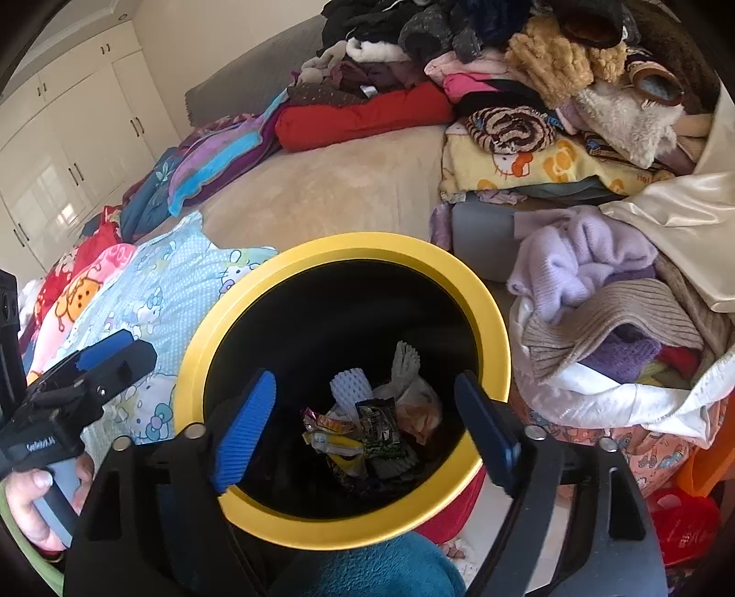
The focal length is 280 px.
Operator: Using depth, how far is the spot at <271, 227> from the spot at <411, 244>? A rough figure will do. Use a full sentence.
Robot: The distance of the spot at <271, 227> from the spot at <411, 244> is about 27 cm.
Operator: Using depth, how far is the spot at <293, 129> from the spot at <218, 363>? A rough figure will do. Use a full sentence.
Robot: The distance of the spot at <293, 129> from the spot at <218, 363> is about 70 cm.
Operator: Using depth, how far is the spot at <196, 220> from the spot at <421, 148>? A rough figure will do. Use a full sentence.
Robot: The distance of the spot at <196, 220> from the spot at <421, 148> is about 58 cm.
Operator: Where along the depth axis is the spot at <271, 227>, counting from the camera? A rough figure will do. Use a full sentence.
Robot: The camera sees the spot at <271, 227> at a depth of 42 cm.
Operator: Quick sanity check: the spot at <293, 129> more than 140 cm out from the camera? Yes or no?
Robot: No.
